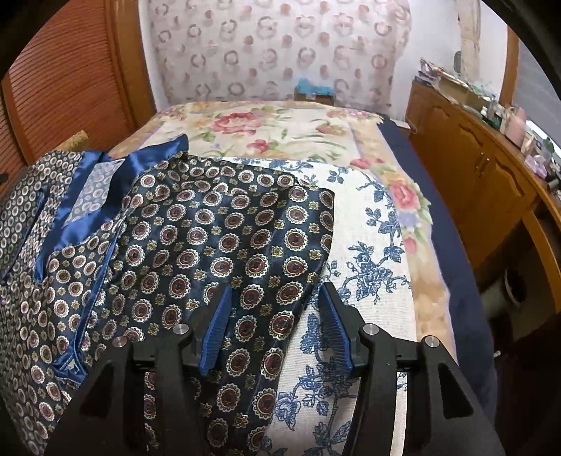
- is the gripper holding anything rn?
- No, the fingers are apart with nothing gripped.
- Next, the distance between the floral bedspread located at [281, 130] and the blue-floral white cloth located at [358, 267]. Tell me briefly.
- Looks like 0.843 meters.
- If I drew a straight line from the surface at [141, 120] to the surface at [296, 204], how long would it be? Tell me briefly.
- My estimate is 1.497 meters.
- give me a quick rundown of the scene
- A bedroom with a floral-covered bed, and a dark garment-like fabric with circle prints and blue trim lies over a white and blue floral cloth. A wooden cabinet with clutter on top stands along the right side, and a light patterned curtain hangs at the back. Two dark gripper fingers reach in from the bottom.
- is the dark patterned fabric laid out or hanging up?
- It's laid out across the bed, not hanging.
